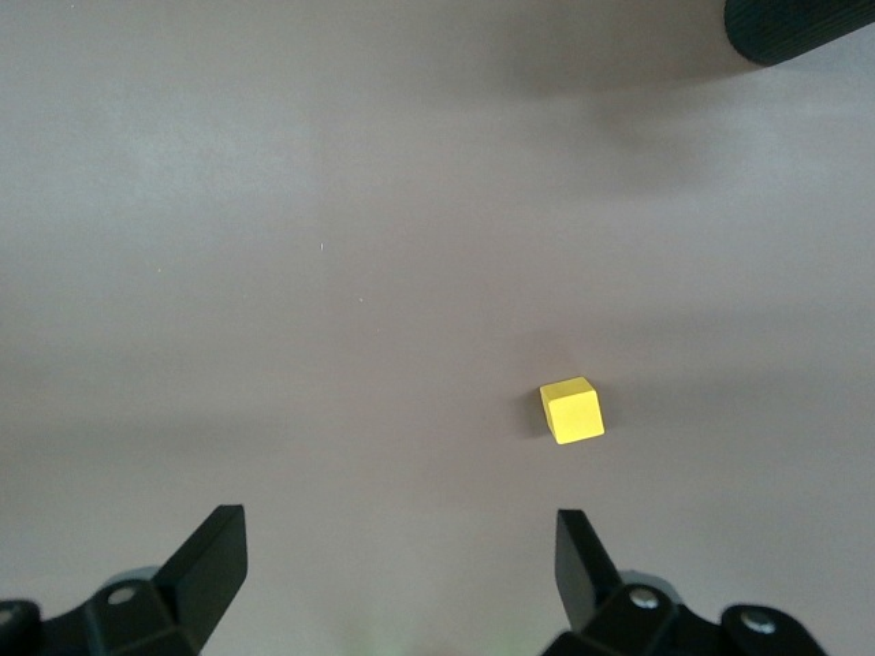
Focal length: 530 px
Q1. Planning a pinch grasp on the yellow block at pixel (572,410): how wide is it? Use cm. Leave out the unit.
A1. 5.4

Q2. Can you tell how far the yellow block at pixel (572,410) is from the camera? Use cm. Leave out the unit.
A2. 53.3

